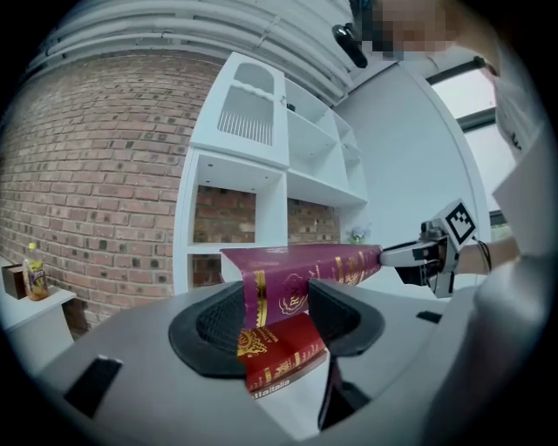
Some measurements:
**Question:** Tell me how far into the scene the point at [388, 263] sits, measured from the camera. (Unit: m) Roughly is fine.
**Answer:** 0.17 m or so.

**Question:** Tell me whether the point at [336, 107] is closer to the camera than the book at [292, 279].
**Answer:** no

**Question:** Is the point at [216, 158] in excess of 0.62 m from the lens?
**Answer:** no

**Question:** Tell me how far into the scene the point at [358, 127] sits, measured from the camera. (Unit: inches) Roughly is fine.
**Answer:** Depth: 42 in.

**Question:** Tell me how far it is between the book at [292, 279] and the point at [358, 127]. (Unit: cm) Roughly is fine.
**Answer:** Roughly 163 cm in a straight line.

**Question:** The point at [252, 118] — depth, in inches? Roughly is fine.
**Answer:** Roughly 14 in.

